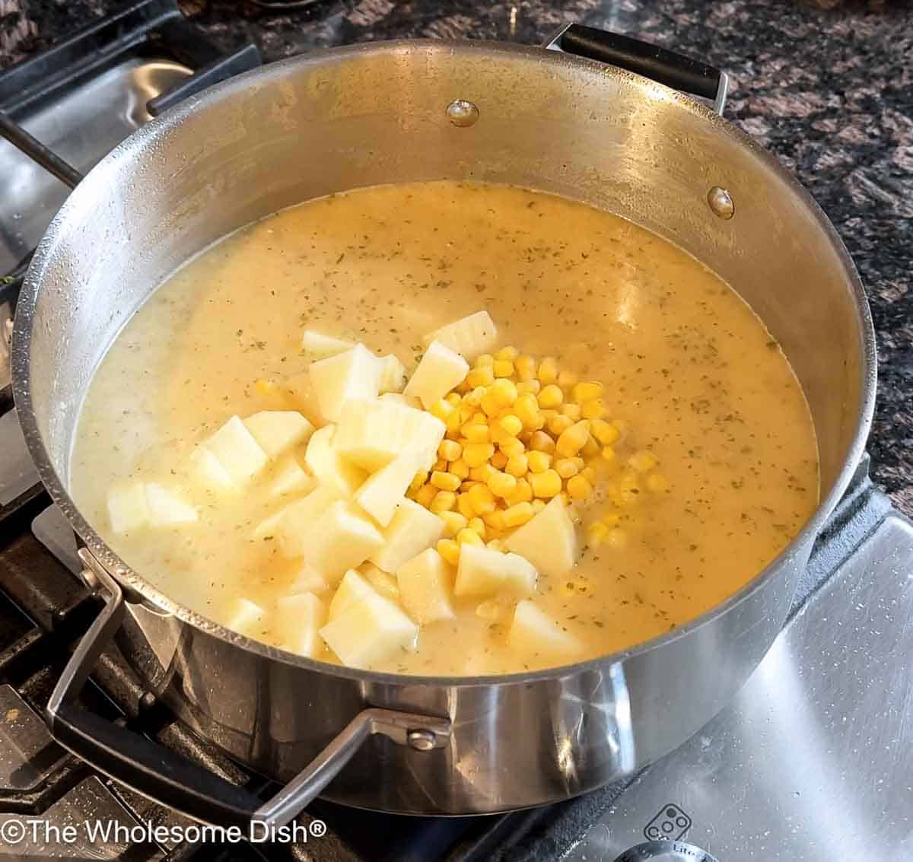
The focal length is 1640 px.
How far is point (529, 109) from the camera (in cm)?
63.0
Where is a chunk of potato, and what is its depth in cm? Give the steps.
Pixel: (370, 633)
Edges: (324, 640), (415, 624)
Apparent size = √((415 - 324)² + (640 - 624)²) = 92 px
Actual size ≈ 2.9 cm
Distance = focal length × actual size / apparent size = 1640 × 2.9 / 92 = 51.7 cm
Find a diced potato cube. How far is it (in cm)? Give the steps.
Pixel: (386, 433)
Edges: (336, 433), (443, 434)
Apparent size = √((443 - 336)² + (434 - 433)²) = 107 px
Actual size ≈ 3.6 cm
Distance = focal length × actual size / apparent size = 1640 × 3.6 / 107 = 55.2 cm
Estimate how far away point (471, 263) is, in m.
0.646
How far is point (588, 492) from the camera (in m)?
0.563
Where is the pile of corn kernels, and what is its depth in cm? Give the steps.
Pixel: (526, 453)
Edges: (416, 475), (650, 453)
Apparent size = √((650 - 416)² + (475 - 453)²) = 235 px
Actual size ≈ 8.1 cm
Distance = focal length × actual size / apparent size = 1640 × 8.1 / 235 = 56.5 cm
